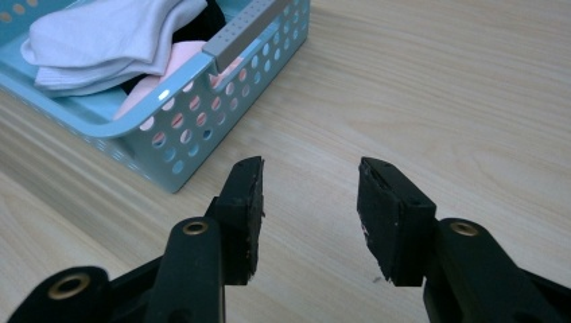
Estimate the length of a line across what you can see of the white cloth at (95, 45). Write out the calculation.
Physical size ~ 13.4 cm
Edge pixels: (31, 63), (190, 21)
Size in the image = sqrt((190 - 31)**2 + (63 - 21)**2) = 164 px
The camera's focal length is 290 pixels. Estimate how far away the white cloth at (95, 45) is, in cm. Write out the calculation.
Depth = focal length * physical size / size in the image = 290 * 13.4 / 164 = 23.7 cm
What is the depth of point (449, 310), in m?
0.064
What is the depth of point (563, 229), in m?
0.174
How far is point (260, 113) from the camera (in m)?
0.233
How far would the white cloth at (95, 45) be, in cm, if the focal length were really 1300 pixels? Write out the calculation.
Depth = focal length * physical size / size in the image = 1300 * 13.4 / 164 = 106.2 cm
